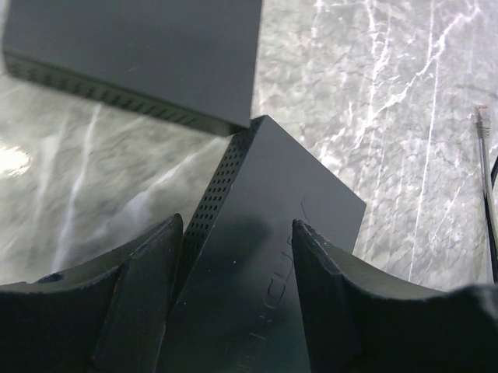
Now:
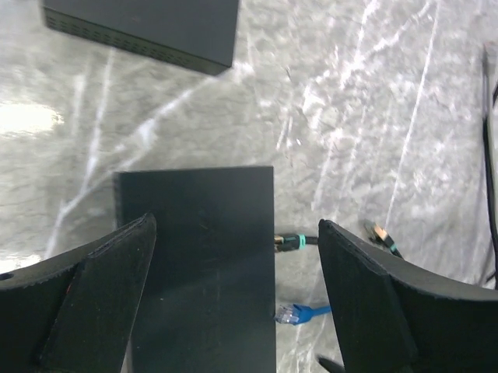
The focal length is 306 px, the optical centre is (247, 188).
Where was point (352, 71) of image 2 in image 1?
[366, 129]
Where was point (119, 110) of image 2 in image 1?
[102, 182]
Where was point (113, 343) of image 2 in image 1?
on the gripper
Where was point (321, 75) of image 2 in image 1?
[337, 134]
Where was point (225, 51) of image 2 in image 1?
[241, 110]
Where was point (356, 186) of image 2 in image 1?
[376, 256]
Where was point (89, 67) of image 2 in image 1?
[64, 128]
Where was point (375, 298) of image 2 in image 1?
on the gripper
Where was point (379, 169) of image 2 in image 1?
[396, 234]
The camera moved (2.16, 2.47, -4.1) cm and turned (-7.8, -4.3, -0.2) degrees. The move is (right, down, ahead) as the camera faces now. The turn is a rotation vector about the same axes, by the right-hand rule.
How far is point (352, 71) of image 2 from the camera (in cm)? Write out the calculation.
In image 1: (366, 129)
Lens distortion: small
With the camera's turn undone = (366, 129) rotated by (7.8, 4.3, 0.2) degrees = (399, 82)
Shift in x = 399 - 352 = 47 px
Pixels from centre = 399 - 247 = 152 px
Depth = (focal length * move right - pixels from centre * move ahead) / shift = (306 * 2.16 - 152 * (-4.1)) / 47 = (660.96 - (-623.2)) / 47 = 1284.16 / 47 = 27.3 cm
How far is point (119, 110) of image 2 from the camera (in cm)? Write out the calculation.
In image 1: (102, 182)
Lens distortion: small
With the camera's turn undone = (102, 182) rotated by (7.8, 4.3, 0.2) degrees = (128, 140)
Shift in y = 140 - 110 = 30 px
Pixels from centre = 140 - 188 = -48 px
Depth = (focal length * move down - pixels from centre * move ahead) / shift = (306 * 2.47 - (-48) * (-4.1)) / 30 = (755.82 - 196.8) / 30 = 559.02 / 30 = 18.6 cm
